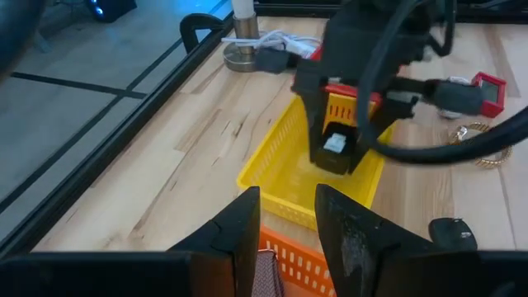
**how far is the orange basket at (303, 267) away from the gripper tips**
around 121 mm

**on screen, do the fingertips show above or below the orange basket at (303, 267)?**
above

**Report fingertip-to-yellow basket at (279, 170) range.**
around 188 mm

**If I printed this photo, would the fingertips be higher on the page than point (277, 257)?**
yes

